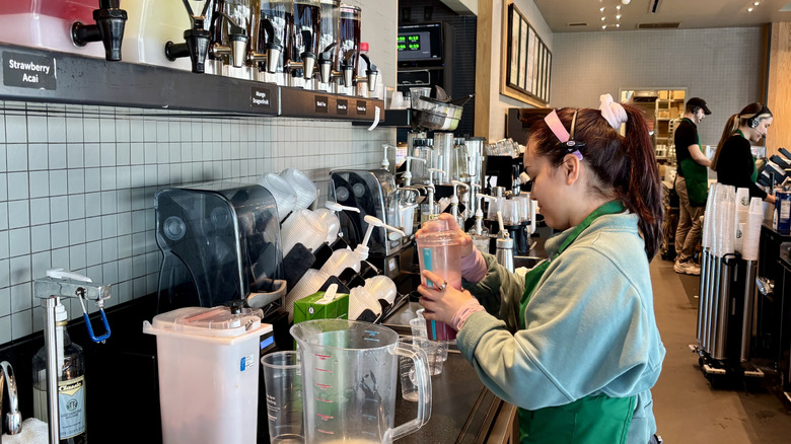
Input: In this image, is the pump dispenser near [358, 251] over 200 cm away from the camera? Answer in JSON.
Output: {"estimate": true}
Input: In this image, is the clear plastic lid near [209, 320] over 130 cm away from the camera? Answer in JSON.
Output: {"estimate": true}
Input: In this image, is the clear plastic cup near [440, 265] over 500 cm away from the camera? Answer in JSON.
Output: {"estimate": false}
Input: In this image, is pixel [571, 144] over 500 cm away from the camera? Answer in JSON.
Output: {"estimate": false}
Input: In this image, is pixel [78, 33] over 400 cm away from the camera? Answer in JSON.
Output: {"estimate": false}
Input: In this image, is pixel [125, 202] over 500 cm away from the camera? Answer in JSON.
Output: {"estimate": false}
